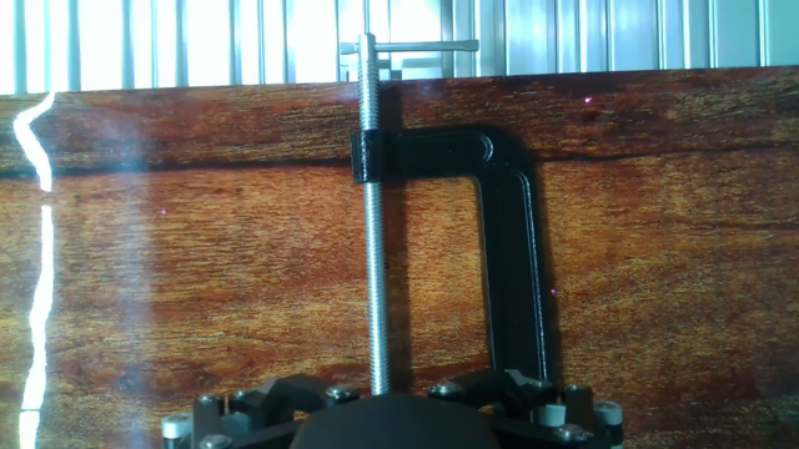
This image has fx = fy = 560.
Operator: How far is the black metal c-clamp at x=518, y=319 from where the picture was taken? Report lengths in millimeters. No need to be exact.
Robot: Roughly 418 mm.
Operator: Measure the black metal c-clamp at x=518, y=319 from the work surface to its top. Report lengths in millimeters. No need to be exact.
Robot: Its top is 24 mm up.
